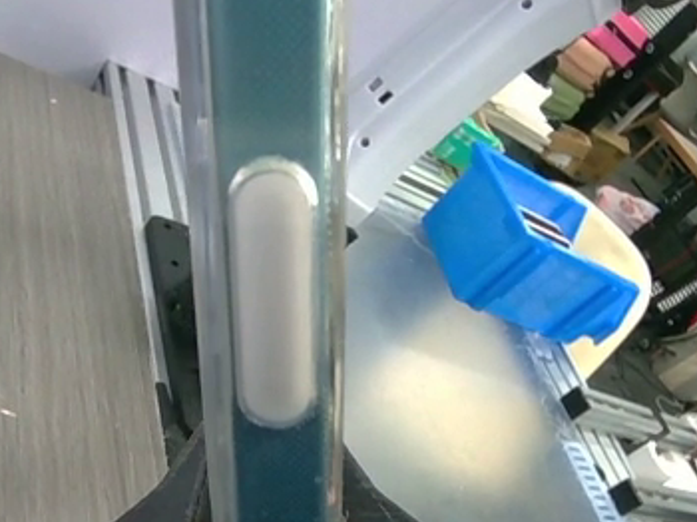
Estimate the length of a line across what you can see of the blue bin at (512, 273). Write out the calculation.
Physical size ~ 25.2 cm
Opposite edges: (438, 202), (626, 313)
Apparent size = sqrt((626 - 438)**2 + (313 - 202)**2) = 218 px
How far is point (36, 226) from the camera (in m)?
0.527
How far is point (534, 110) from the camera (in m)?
1.391
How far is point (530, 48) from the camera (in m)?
0.407
